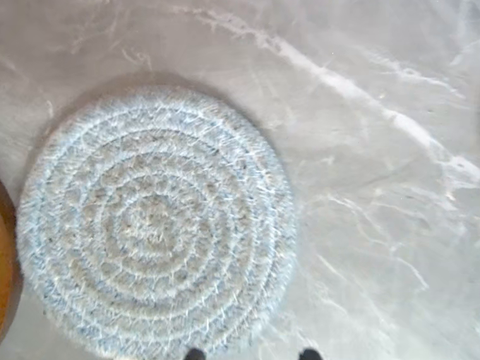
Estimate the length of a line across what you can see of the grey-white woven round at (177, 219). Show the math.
Physical size: about 10.6 cm
Endpoints: (20, 260), (292, 190)
Size in pixels = sqrt((292 - 20)^2 + (260 - 190)^2) = 281 px
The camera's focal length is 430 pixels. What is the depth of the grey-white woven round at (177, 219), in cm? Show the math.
Distance from the camera = focal length * physical size / size in pixels = 430 * 10.6 / 281 = 16.2 cm
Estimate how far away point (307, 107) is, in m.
0.17
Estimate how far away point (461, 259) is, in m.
0.18
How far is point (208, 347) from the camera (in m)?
0.17
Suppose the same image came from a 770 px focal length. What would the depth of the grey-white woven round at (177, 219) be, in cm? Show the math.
Distance from the camera = focal length * physical size / size in pixels = 770 * 10.6 / 281 = 29.0 cm
